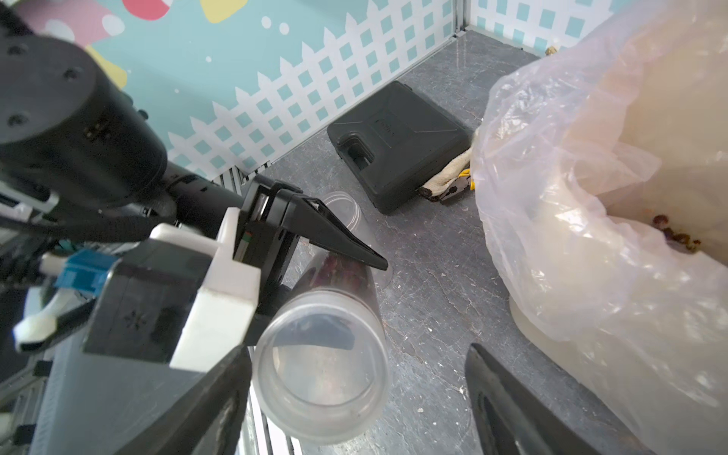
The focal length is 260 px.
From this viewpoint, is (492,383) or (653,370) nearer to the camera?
(492,383)

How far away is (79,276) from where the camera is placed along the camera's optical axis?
8.4 centimetres

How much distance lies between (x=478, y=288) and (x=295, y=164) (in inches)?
18.47

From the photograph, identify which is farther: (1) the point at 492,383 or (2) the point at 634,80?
(2) the point at 634,80

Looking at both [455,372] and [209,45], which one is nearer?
[455,372]

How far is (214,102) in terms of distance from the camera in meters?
0.581

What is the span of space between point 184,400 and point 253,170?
734 mm

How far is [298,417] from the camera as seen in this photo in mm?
101

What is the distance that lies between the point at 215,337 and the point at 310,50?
0.662 meters

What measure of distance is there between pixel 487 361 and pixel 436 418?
0.947ft

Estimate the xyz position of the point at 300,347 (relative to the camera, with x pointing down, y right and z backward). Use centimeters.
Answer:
(4.7, -2.3, -10.1)

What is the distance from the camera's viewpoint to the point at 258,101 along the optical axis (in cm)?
62.1

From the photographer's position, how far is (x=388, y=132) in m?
0.477

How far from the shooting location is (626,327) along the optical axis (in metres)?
0.106

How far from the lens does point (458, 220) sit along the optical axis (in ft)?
1.375

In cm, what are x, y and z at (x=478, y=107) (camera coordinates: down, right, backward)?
(-21.7, 24.8, -52.5)

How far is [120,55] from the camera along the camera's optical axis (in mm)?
467

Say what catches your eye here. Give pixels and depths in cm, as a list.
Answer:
- jar (335,304): 10.0 cm
